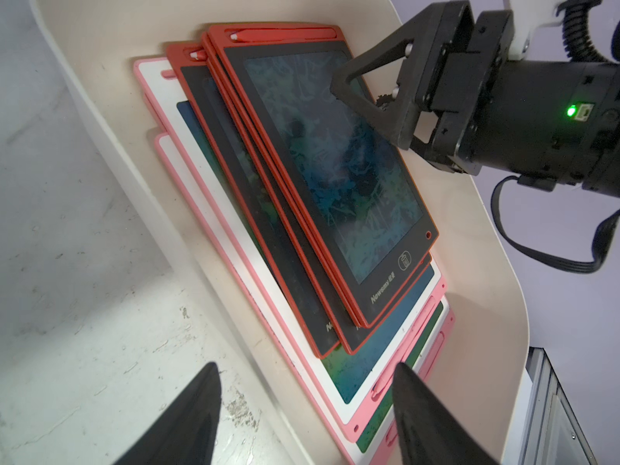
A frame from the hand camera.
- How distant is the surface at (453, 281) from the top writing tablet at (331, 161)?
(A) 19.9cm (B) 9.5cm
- (A) 19.9cm
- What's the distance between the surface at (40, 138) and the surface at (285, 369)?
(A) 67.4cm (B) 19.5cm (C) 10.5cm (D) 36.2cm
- (B) 19.5cm
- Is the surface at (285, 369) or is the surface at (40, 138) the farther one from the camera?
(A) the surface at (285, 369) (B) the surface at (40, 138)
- (A) the surface at (285, 369)
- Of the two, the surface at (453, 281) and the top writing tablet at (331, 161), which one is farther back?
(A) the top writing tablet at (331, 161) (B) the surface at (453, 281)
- (B) the surface at (453, 281)
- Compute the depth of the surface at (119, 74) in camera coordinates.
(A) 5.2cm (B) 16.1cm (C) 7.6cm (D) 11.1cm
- (B) 16.1cm
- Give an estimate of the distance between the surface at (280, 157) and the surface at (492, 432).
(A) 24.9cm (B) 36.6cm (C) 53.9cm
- (A) 24.9cm
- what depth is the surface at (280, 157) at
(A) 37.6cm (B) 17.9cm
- (B) 17.9cm
